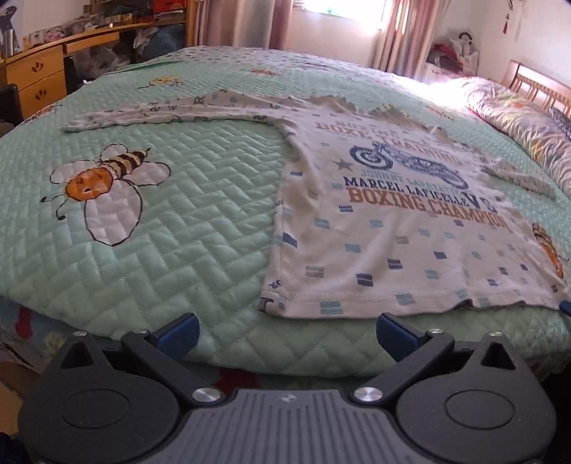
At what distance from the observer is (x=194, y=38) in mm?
1754

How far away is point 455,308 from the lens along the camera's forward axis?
17.3 centimetres

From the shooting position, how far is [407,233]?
0.23 meters

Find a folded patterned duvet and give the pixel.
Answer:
(525, 124)

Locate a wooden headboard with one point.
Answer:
[543, 87]

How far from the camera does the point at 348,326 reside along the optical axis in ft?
0.52

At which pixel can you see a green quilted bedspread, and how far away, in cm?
(174,231), 19.4 cm

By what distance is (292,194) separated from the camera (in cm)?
23.9

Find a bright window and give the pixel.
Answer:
(339,9)

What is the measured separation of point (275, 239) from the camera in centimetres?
20.0

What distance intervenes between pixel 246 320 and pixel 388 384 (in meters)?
0.10

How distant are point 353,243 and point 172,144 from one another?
0.773 ft

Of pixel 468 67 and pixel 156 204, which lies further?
pixel 468 67

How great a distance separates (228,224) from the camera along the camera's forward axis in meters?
0.21

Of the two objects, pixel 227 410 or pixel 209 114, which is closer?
pixel 227 410

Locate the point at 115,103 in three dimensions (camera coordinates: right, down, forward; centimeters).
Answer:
(-33.7, -26.4, 43.1)

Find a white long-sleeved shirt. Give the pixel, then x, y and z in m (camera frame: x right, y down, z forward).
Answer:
[395,223], at (0.100, -0.008, 0.238)

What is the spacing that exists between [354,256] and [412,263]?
5.0cm

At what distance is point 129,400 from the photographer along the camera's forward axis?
50 millimetres

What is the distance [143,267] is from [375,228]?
0.18 meters

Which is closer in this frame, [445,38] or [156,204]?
[156,204]

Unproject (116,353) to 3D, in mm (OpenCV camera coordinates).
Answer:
(-60, 42, 77)
